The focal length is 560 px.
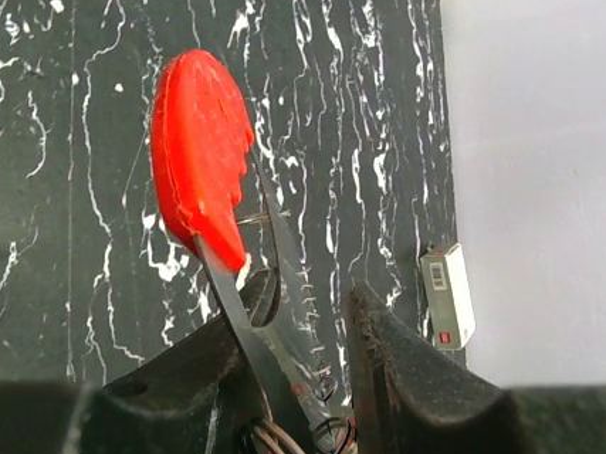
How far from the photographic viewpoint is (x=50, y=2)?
27.0 cm

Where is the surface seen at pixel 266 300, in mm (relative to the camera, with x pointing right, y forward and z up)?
(-8, 125, -16)

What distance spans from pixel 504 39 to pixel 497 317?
0.397 m

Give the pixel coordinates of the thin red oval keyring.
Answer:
(202, 163)

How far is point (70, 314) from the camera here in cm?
26.6

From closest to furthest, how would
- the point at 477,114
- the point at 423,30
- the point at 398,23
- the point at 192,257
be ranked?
the point at 192,257 < the point at 398,23 < the point at 423,30 < the point at 477,114

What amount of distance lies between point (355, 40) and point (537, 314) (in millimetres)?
442

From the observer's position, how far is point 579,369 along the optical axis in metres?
0.706

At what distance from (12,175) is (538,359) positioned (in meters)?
0.688

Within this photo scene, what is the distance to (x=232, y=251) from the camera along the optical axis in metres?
0.106

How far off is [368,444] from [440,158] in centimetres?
67.2

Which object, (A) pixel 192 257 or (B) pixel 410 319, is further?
(B) pixel 410 319

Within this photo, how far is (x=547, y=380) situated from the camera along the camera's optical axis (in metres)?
0.727

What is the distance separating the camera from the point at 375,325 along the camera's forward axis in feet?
0.342

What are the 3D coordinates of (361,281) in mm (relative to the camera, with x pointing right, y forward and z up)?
(54, 512, -50)

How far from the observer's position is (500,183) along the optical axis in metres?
0.774

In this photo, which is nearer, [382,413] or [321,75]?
[382,413]

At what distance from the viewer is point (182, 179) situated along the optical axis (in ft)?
0.325
